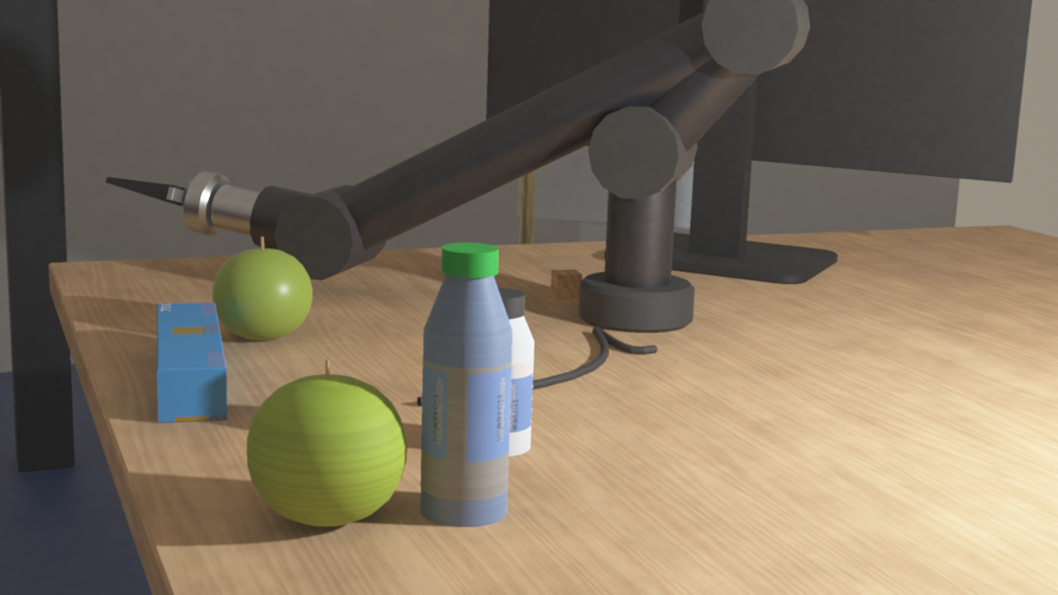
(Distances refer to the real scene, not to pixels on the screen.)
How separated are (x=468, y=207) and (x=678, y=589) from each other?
13.224 ft

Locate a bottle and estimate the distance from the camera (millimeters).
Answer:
(466,392), 738 millimeters

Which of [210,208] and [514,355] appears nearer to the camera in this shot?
[514,355]

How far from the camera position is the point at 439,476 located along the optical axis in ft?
2.47

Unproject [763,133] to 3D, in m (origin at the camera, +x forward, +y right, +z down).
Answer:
(1.471, 0.243, -0.170)

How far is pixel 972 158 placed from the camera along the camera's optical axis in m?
1.38

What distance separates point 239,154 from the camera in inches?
164.91

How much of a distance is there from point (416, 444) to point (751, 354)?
35.5 centimetres

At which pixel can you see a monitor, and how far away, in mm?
(804,109), 1448 mm

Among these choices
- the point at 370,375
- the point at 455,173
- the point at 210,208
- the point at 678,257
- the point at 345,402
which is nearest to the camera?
the point at 345,402

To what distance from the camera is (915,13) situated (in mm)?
1383

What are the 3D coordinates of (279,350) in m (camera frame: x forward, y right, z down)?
(1.096, -0.193, 0.041)

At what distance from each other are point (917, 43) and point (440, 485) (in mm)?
841

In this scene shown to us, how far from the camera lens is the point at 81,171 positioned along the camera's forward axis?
3934 millimetres

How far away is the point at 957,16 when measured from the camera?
1366mm

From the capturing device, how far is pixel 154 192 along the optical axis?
51.91 inches

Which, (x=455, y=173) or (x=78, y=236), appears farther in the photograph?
(x=78, y=236)

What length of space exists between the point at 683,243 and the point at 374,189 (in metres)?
0.43

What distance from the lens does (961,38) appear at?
4.489ft
